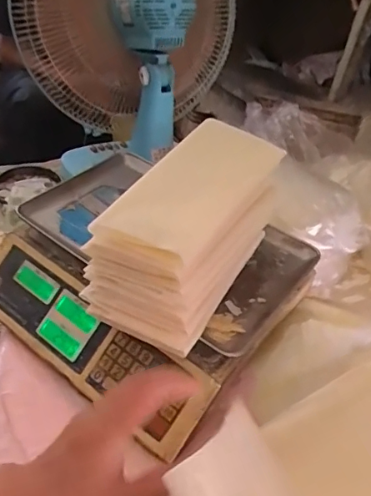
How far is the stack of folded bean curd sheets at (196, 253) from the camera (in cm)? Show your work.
Opposite edges: (241, 129), (114, 327)
Real size ≈ 26.3 cm
Apparent size = √((241 - 114)² + (327 - 129)²) = 235 px
Focal length ≈ 490 px
Distance = focal length · real size / apparent size = 490 · 26.3 / 235 = 54.8 cm
